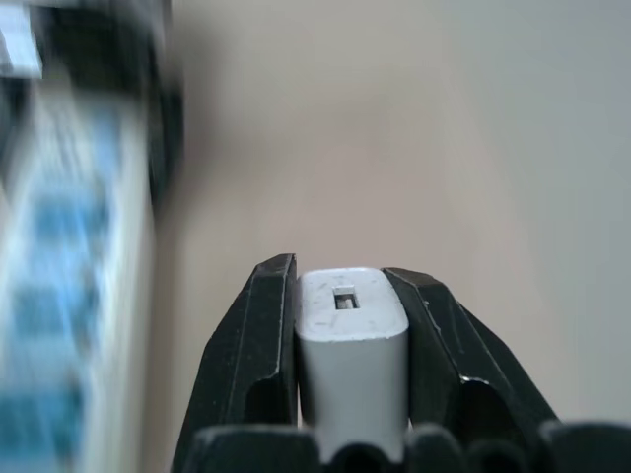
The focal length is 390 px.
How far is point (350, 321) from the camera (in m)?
0.07
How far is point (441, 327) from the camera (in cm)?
6.6
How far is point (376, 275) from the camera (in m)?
0.09
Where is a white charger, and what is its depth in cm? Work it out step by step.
Location: (352, 345)
Edges: (300, 365), (407, 365)
Apparent span = 407 - 300 = 107 px
Real span ≈ 2.0 cm
Depth = focal length × real span / apparent span = 390 × 2.0 / 107 = 7.3 cm
